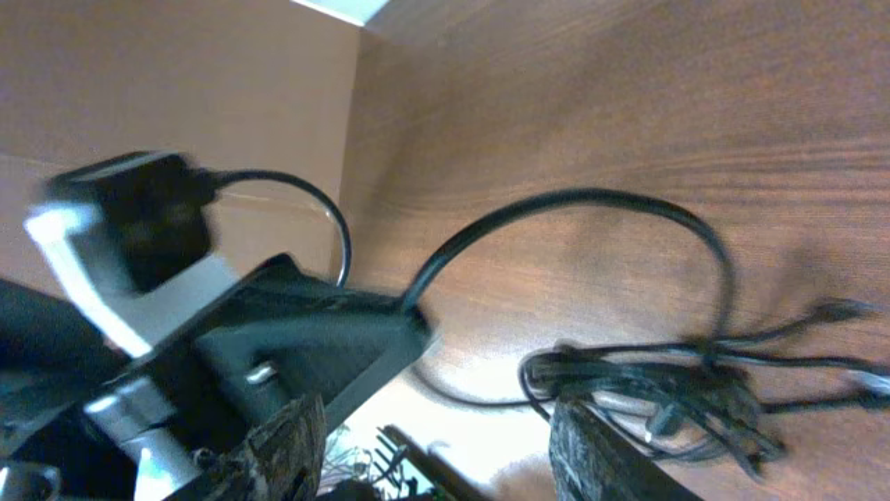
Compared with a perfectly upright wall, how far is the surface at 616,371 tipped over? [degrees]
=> Roughly 74 degrees
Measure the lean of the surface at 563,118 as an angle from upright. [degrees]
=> Roughly 90 degrees
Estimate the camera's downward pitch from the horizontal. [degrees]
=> Roughly 32 degrees
